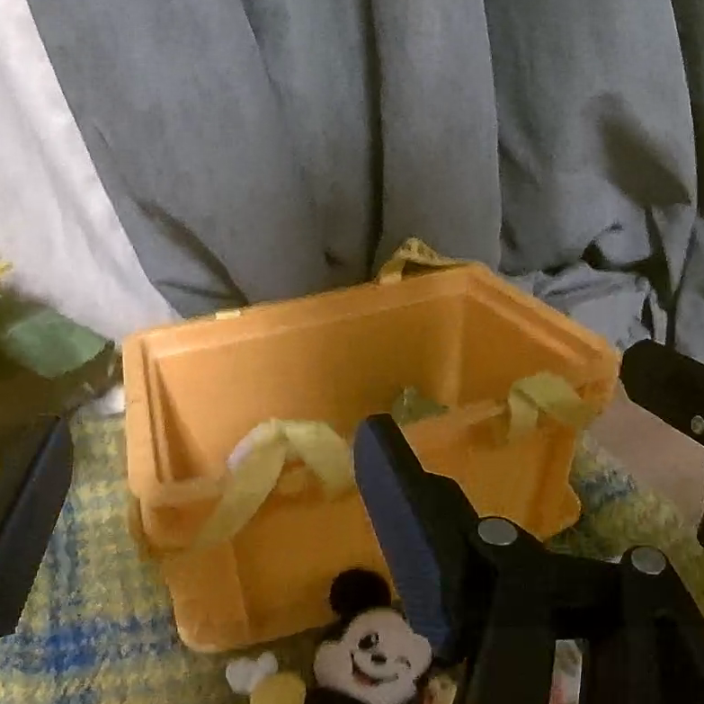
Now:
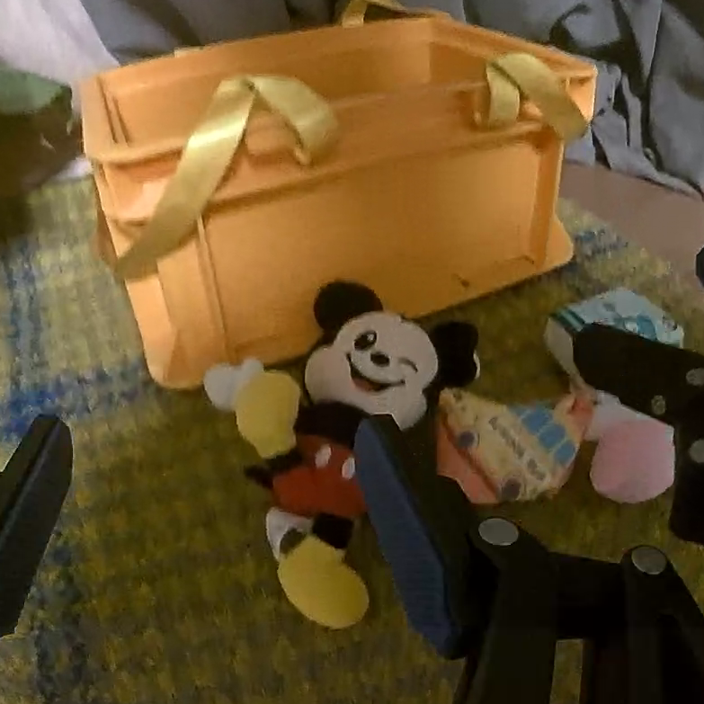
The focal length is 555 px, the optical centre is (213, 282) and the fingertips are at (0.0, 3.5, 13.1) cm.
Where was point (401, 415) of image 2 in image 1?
[391, 699]
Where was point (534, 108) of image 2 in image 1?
[551, 416]
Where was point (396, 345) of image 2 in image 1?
[395, 646]
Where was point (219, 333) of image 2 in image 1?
[243, 615]
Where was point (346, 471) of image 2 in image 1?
out of view
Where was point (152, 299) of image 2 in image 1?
[184, 579]
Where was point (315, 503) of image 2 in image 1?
out of view
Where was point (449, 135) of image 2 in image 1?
[468, 451]
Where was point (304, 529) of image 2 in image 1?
out of view
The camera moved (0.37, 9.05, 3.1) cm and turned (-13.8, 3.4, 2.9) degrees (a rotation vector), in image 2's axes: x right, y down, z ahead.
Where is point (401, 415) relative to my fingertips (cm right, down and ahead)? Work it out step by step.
Same point in image 1: (391, 699)
Lens distortion: too large to triangulate
Estimated depth ≈ 22.3 cm
Right of the camera ≈ 8.1 cm
Down from the camera ≈ 5.7 cm
Offset = (right, down, depth) - fingertips = (8.1, 5.7, 22.3) - (0.0, 3.5, 13.1) = (8.1, 2.2, 9.2) cm
Between the fingers? no
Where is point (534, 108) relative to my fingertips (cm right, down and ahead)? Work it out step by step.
Same point in image 1: (551, 416)
Lens distortion: too large to triangulate
Estimated depth ≈ 24.9 cm
Right of the camera ≈ 17.1 cm
Down from the camera ≈ -9.3 cm
Offset = (right, down, depth) - fingertips = (17.1, -9.3, 24.9) - (0.0, 3.5, 13.1) = (17.1, -12.8, 11.8) cm
Between the fingers? no
